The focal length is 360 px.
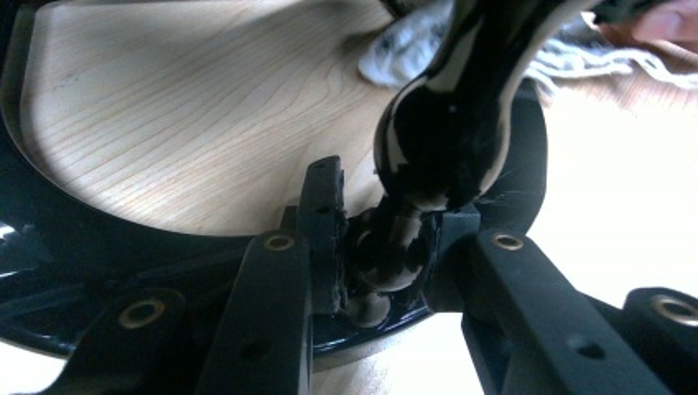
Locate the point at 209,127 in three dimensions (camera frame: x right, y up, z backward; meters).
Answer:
(-0.058, 0.029, -0.148)

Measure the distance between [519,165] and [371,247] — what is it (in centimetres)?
9.8

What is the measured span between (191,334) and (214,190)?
0.08 meters

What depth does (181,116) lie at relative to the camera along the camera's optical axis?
0.15m

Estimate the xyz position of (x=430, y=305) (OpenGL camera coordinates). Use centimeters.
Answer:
(2.0, -2.6, -8.8)

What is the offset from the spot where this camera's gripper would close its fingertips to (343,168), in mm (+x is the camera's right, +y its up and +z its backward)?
(-12, 14, -34)

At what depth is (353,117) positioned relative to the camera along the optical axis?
164 millimetres

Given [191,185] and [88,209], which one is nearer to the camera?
[88,209]

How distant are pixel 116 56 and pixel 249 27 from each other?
67 mm

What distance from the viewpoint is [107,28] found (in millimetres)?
176

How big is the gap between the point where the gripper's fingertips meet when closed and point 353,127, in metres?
0.06

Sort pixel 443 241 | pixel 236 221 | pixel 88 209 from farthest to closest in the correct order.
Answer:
pixel 236 221
pixel 88 209
pixel 443 241

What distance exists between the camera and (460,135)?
0.06m

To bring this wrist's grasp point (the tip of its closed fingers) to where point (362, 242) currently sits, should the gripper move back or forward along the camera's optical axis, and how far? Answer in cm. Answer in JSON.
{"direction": "back", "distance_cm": 2.5}

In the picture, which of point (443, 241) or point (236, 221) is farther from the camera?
point (236, 221)

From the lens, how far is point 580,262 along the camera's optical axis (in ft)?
0.45

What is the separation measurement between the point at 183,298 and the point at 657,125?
24.6 centimetres

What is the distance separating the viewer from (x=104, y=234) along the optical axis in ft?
0.32

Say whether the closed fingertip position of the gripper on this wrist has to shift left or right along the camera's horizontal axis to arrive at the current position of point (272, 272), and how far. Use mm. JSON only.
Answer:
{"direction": "left", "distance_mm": 24}

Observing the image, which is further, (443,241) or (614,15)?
(614,15)

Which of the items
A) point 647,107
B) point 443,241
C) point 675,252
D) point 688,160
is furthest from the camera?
point 647,107

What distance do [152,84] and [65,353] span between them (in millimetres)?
117

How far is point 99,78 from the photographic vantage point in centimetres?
15.5

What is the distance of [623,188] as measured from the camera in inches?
6.41

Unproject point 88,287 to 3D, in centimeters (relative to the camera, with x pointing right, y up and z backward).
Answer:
(-6.6, -2.3, -8.9)

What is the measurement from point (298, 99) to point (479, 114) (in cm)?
12.1

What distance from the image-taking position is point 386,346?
99 millimetres
